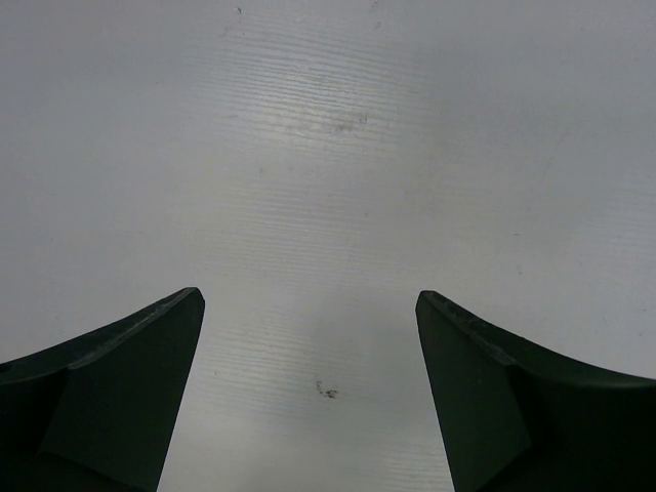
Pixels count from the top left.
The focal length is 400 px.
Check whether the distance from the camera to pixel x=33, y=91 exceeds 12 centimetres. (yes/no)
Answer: yes
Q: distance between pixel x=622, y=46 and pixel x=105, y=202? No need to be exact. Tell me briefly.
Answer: Estimated: 36 centimetres.
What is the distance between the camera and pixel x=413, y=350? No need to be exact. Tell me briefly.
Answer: 28 centimetres, roughly.
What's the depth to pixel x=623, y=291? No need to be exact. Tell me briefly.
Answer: Maybe 27 centimetres.
